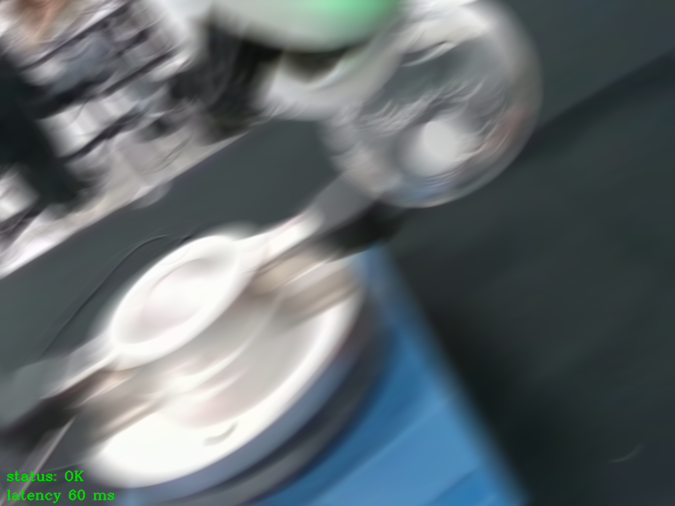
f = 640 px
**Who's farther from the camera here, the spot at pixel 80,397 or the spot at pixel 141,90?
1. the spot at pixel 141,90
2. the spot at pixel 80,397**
1

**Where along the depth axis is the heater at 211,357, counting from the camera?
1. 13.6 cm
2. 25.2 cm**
2

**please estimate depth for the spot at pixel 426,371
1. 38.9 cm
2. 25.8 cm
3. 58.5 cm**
2

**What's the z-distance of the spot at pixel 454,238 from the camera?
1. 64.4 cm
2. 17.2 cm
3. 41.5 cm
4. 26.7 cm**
3

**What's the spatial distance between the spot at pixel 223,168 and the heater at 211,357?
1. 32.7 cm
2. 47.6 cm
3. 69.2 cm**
2

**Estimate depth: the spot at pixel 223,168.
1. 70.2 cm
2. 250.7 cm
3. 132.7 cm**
1

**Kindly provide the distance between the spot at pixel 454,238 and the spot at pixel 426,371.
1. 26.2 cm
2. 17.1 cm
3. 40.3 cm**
2

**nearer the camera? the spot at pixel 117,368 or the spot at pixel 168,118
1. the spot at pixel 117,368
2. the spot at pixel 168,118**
1

